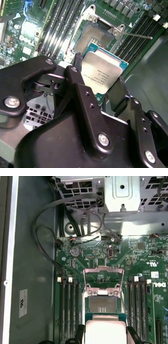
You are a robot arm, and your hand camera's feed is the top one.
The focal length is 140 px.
distance camera to point column 53, row 16:
21 centimeters
nearer to lens (the flat square silvery-tan cpu @ column 102, row 71 / point column 145, row 34):
The flat square silvery-tan cpu @ column 102, row 71
point column 157, row 42/point column 11, row 82 closer to camera:
Point column 11, row 82
lens-to-point column 138, row 80 distance:
24 centimeters
deeper object, point column 62, row 80 vs point column 38, row 46:
Point column 38, row 46
the flat square silvery-tan cpu @ column 102, row 71 ↔ point column 53, row 16 distance:
13 centimeters
point column 62, row 80–point column 138, row 80 distance:
17 centimeters
